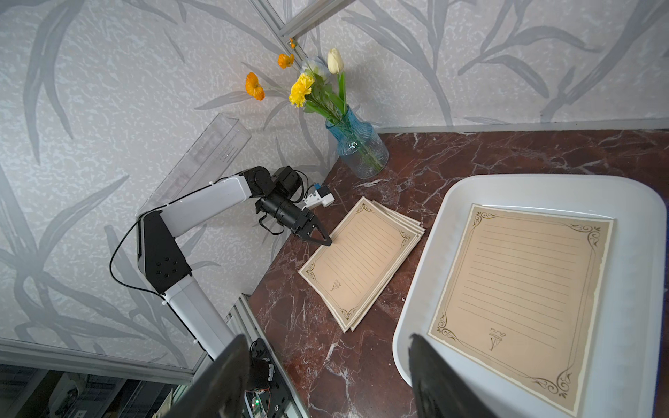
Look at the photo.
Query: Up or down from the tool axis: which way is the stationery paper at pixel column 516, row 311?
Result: down
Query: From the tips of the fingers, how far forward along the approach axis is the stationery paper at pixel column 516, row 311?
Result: 0.196 m
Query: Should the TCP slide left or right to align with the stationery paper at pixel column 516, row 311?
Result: right
